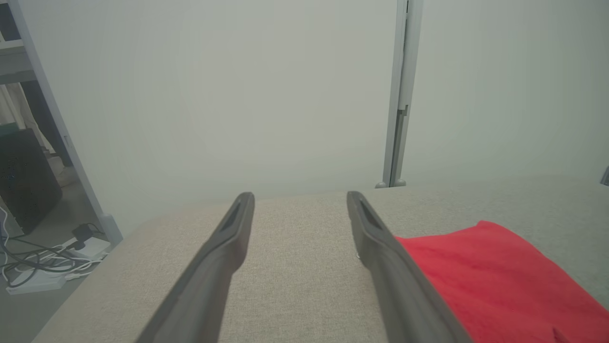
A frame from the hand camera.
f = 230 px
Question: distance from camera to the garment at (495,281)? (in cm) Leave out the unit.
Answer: 24.3

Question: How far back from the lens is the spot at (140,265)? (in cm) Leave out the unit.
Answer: 35.0

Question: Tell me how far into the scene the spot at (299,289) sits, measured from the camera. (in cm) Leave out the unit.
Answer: 28.1

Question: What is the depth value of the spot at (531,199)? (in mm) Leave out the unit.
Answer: 444

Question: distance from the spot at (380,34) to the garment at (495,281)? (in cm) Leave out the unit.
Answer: 67.4

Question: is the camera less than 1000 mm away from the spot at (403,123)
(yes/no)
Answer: Yes

